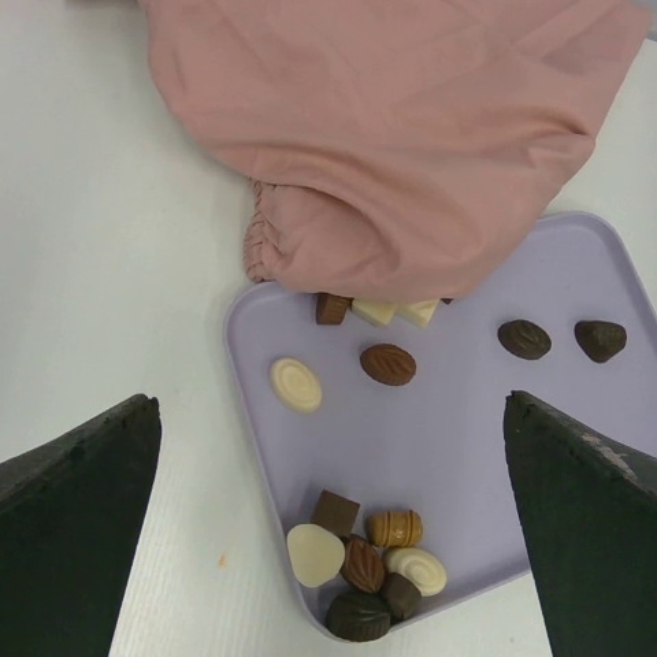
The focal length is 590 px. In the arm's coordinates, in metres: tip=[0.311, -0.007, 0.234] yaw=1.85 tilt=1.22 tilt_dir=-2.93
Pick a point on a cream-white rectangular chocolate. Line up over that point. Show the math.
Cream-white rectangular chocolate: at (374, 311)
Going straight down, the gripper lands at: (266, 480)
Offset right in the image ≈ 0.065 m
Offset up in the image ≈ 0.106 m
Image right, in the arm's axes = (cos(yaw), sin(yaw)) = (cos(1.85), sin(1.85)) = (-0.276, 0.961)
Image up, in the arm's axes = (-sin(yaw), cos(yaw)) = (-0.961, -0.276)
Move = offset right × image right + offset up × image up = 0.065 × (-0.276, 0.961) + 0.106 × (-0.961, -0.276) = (-0.120, 0.033) m
Target = tip + move = (0.311, -0.007) + (-0.120, 0.033) = (0.191, 0.026) m
Distance to move = √((-0.120)² + 0.033²) = 0.124 m
Already lined up (within 0.02 m)? 0.124 ≥ 0.02, so no
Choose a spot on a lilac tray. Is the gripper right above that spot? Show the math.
Lilac tray: at (398, 445)
Going straight down, the gripper lands at: (266, 480)
Offset right in the image ≈ 0.083 m
Offset up in the image ≈ 0.023 m
Image right, in the arm's axes = (cos(yaw), sin(yaw)) = (cos(1.85), sin(1.85)) = (-0.276, 0.961)
Image up, in the arm's axes = (-sin(yaw), cos(yaw)) = (-0.961, -0.276)
Move = offset right × image right + offset up × image up = 0.083 × (-0.276, 0.961) + 0.023 × (-0.961, -0.276) = (-0.045, 0.073) m
Target = tip + move = (0.311, -0.007) + (-0.045, 0.073) = (0.266, 0.066) m
Distance to move = √((-0.045)² + 0.073²) = 0.086 m
Lined up (within 0.02 m)? 0.086 ≥ 0.02, so no
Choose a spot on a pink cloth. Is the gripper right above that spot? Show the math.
Pink cloth: at (403, 115)
Going straight down, the gripper lands at: (266, 480)
Offset right in the image ≈ 0.081 m
Offset up in the image ≈ 0.239 m
Image right, in the arm's axes = (cos(yaw), sin(yaw)) = (cos(1.85), sin(1.85)) = (-0.276, 0.961)
Image up, in the arm's axes = (-sin(yaw), cos(yaw)) = (-0.961, -0.276)
Move = offset right × image right + offset up × image up = 0.081 × (-0.276, 0.961) + 0.239 × (-0.961, -0.276) = (-0.252, 0.012) m
Target = tip + move = (0.311, -0.007) + (-0.252, 0.012) = (0.059, 0.005) m
Distance to move = √((-0.252)² + 0.012²) = 0.252 m
Lined up (within 0.02 m)? 0.252 ≥ 0.02, so no
